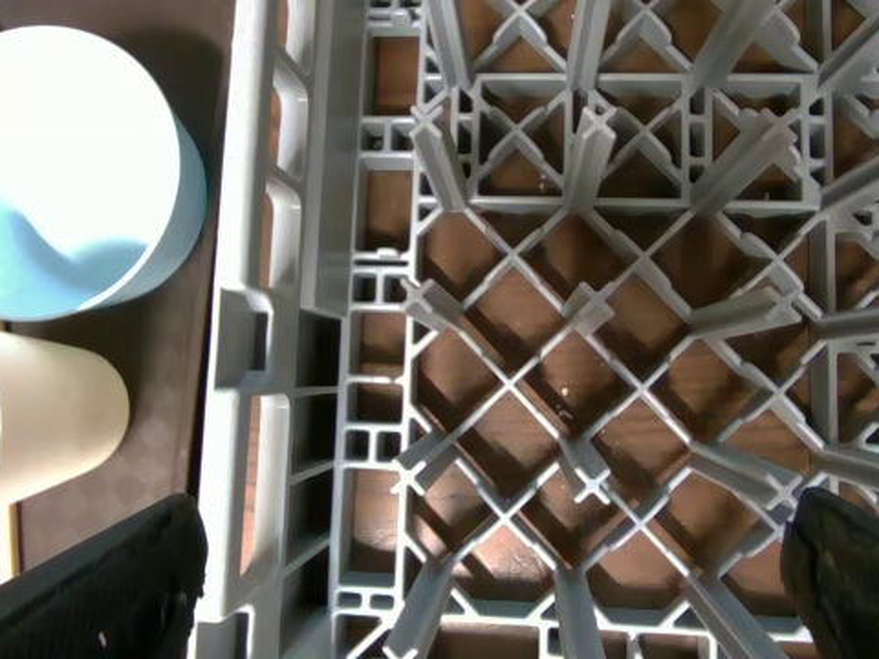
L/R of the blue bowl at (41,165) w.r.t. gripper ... Left
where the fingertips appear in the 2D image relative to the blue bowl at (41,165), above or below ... Below
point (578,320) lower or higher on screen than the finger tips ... Higher
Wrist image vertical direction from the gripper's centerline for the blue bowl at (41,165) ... Up
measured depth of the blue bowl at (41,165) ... 27.5 centimetres
